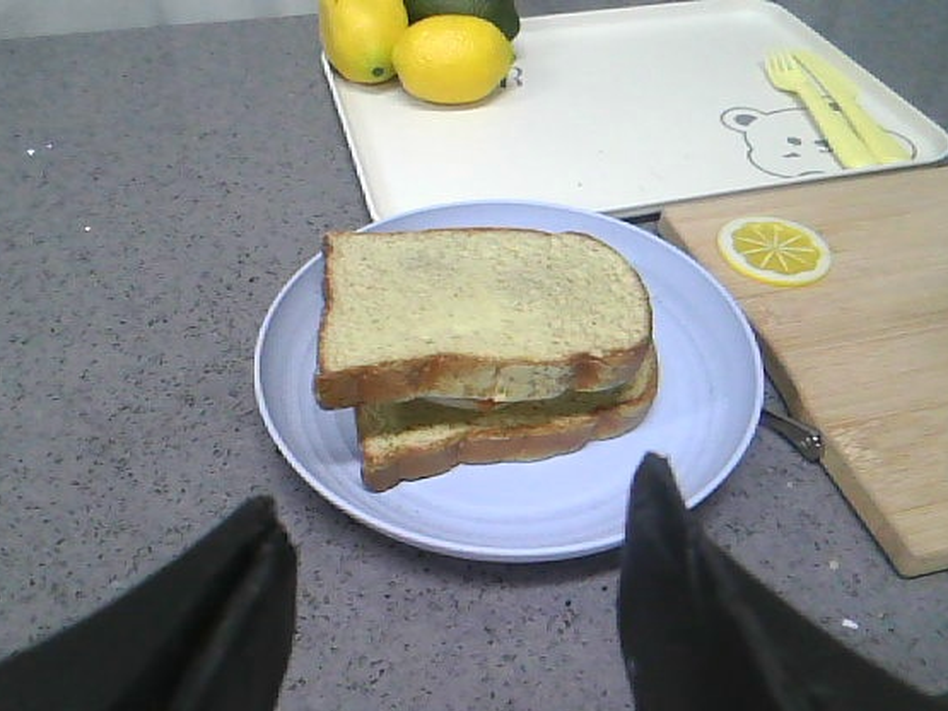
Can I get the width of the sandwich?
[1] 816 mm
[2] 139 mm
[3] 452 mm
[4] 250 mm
2
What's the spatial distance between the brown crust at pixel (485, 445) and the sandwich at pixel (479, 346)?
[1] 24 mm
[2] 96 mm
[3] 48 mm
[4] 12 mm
3
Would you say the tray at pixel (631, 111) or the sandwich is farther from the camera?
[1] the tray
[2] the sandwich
1
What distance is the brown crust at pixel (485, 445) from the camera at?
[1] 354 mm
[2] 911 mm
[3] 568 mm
1
